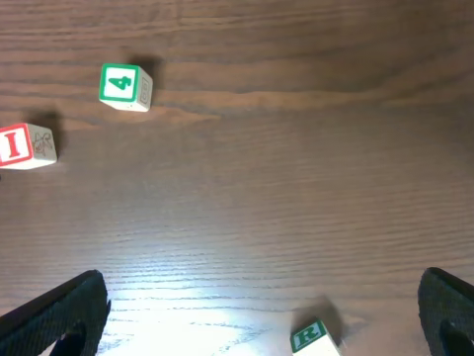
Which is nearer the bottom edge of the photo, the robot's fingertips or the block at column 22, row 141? The robot's fingertips are nearer the bottom of the photo than the block at column 22, row 141.
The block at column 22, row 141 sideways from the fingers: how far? Approximately 18.2cm left.
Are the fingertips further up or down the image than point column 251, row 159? The fingertips are further down in the image.
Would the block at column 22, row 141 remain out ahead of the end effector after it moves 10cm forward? yes
